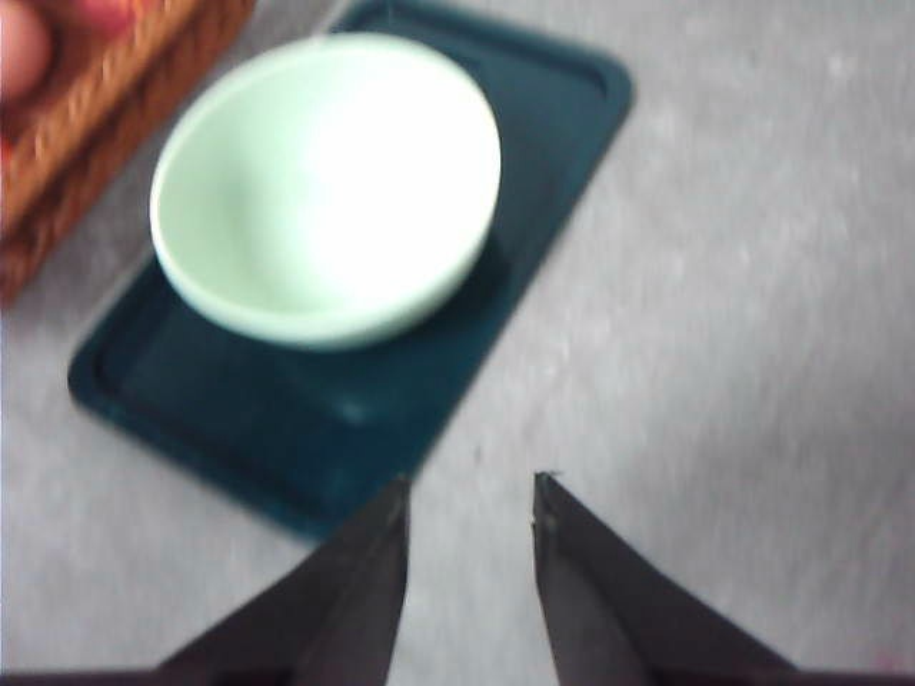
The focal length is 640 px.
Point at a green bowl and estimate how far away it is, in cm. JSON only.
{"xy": [325, 185], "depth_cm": 29.9}
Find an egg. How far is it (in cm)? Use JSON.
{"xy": [26, 46], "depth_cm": 32.9}
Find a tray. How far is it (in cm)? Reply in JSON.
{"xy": [300, 432], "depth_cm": 26.7}
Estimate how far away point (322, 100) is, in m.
0.282
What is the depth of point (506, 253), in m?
0.289
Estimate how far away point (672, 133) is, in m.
0.307
